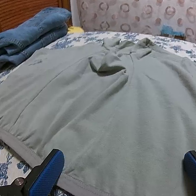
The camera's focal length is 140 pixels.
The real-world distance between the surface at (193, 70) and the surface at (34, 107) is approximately 253 mm.
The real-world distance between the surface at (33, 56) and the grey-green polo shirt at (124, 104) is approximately 289 mm.
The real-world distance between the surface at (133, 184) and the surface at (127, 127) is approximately 56 mm.
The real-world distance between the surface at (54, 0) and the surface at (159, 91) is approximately 1295 mm.
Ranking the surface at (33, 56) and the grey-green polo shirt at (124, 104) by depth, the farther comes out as the surface at (33, 56).
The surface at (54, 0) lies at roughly 1020 mm from the camera.
